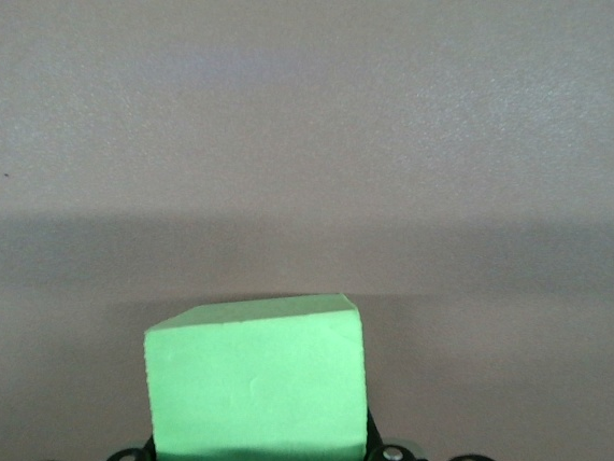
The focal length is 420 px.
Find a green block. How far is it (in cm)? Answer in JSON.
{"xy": [257, 382], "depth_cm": 10.8}
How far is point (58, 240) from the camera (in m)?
0.169
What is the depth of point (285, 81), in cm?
15.6
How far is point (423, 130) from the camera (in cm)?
15.8
